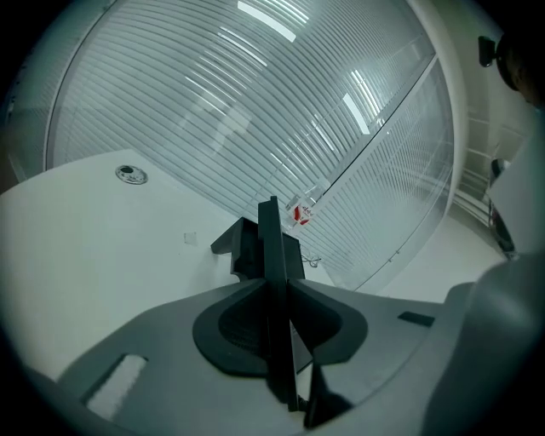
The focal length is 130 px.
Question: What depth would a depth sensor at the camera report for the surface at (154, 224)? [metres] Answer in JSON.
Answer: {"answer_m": 0.167}

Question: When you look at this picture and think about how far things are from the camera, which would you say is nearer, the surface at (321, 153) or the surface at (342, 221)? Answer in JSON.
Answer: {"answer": "surface at (321, 153)"}

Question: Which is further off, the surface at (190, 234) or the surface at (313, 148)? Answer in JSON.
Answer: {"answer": "surface at (313, 148)"}

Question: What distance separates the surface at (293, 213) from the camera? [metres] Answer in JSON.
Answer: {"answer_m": 0.275}

